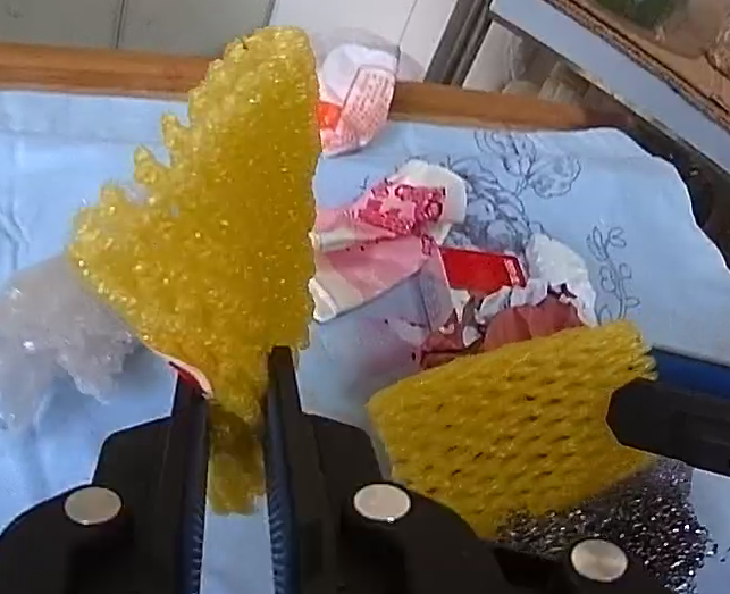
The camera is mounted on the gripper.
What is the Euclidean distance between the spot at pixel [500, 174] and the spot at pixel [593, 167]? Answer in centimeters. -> The distance separating the spot at pixel [500, 174] and the spot at pixel [593, 167] is roughly 7.6 cm.
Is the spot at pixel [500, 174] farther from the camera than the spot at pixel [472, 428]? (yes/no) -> Yes.
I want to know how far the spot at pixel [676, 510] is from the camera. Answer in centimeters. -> The distance from the camera to the spot at pixel [676, 510] comes out to 18.7 cm.
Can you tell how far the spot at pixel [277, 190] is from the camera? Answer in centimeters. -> The z-distance from the camera to the spot at pixel [277, 190] is 12.1 cm.
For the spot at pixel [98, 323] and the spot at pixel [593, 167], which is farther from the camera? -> Of the spot at pixel [98, 323] and the spot at pixel [593, 167], the one sitting further away is the spot at pixel [593, 167].
